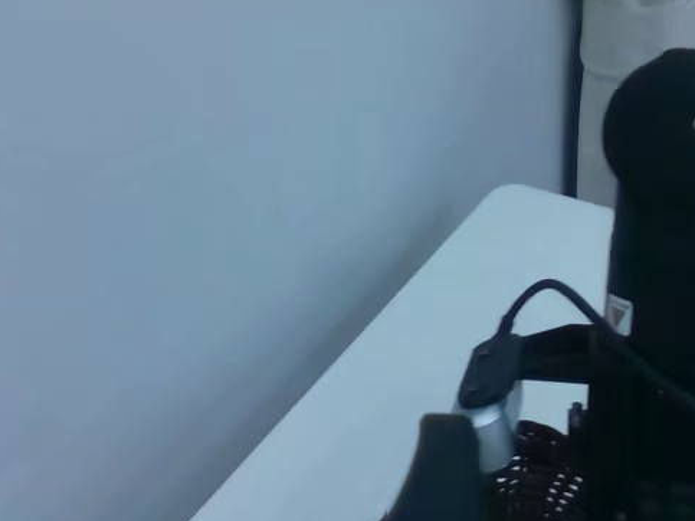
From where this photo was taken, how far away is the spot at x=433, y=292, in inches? Roughly 36 inches
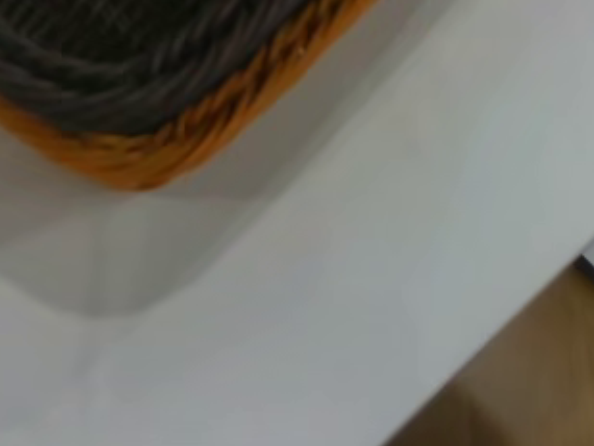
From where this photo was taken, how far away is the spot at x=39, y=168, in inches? Roughly 17 inches
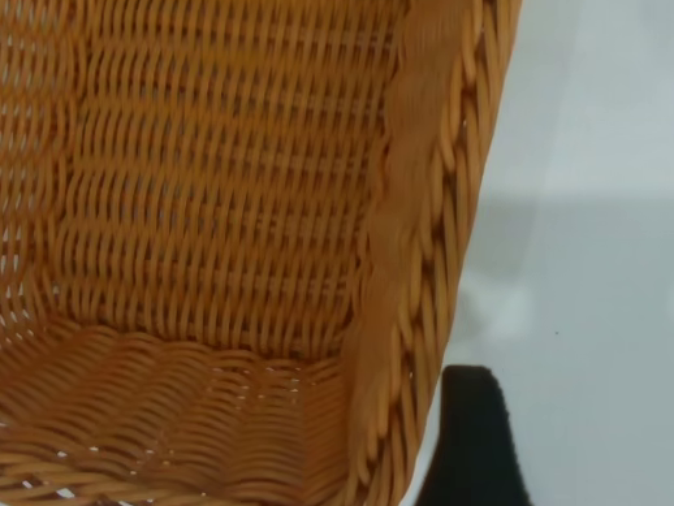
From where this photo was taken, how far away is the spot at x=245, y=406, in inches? Roughly 11 inches
